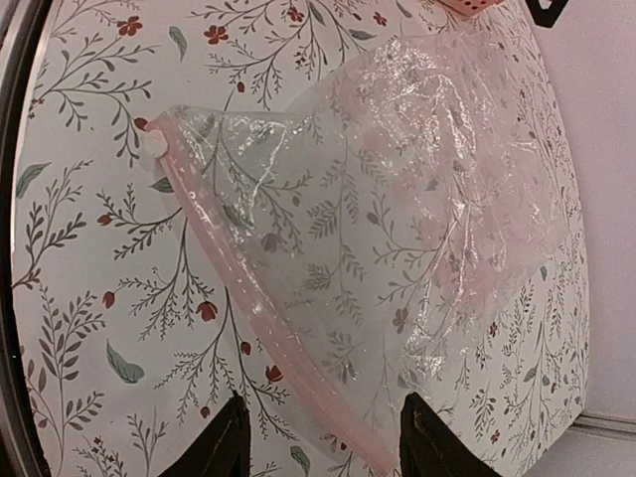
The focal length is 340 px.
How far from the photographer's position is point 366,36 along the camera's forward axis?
0.883 ft

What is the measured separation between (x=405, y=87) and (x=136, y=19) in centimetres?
23.1

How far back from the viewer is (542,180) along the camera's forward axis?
0.39m

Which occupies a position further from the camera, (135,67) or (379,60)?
(379,60)

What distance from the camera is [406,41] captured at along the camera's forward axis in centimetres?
29.5

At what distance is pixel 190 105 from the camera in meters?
0.19

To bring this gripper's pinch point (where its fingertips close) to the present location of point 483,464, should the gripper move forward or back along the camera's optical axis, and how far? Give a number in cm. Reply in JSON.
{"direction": "back", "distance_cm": 3.9}

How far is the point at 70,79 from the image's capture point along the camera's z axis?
0.510 feet

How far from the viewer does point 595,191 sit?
44.8cm

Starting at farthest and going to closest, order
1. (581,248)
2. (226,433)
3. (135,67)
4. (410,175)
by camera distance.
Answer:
(581,248)
(410,175)
(135,67)
(226,433)

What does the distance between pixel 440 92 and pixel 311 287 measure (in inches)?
9.26

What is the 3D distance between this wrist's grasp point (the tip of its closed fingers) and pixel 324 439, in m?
0.14

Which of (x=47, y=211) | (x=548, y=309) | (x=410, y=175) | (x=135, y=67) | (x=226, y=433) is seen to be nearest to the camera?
(x=226, y=433)

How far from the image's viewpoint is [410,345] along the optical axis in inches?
9.72

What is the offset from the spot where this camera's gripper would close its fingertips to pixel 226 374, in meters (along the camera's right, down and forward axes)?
(-0.056, 0.029, 0.089)

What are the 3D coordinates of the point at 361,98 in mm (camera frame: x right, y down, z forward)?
(33, -110, 255)

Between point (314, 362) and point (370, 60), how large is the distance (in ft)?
0.81

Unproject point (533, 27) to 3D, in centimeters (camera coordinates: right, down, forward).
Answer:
(43.1, -42.1, 49.8)

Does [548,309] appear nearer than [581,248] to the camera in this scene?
Yes

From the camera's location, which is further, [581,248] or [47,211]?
[581,248]

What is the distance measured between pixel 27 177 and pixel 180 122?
0.10 m

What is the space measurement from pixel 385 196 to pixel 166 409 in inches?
8.22

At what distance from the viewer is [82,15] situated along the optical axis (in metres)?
0.16

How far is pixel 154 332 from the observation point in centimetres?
16.7

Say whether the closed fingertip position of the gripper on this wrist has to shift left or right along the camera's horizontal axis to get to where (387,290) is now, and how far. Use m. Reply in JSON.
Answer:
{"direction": "right", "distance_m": 0.048}

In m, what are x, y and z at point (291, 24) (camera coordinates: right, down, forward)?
(-0.022, -0.169, 0.234)

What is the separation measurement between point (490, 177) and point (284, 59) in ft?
0.78
